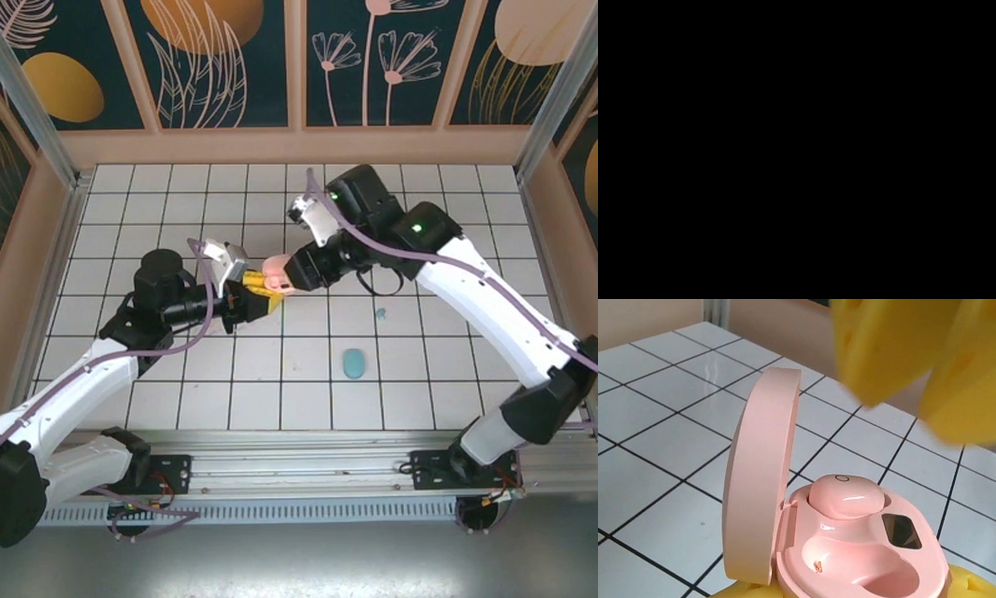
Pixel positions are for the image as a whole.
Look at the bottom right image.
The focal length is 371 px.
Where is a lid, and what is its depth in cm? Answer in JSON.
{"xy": [762, 466], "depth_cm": 6.9}
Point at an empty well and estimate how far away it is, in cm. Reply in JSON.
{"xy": [879, 576], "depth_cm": 8.3}
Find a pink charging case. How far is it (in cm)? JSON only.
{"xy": [833, 554], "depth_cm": 8.4}
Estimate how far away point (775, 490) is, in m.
0.07
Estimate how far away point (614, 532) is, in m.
0.36
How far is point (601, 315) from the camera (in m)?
0.59
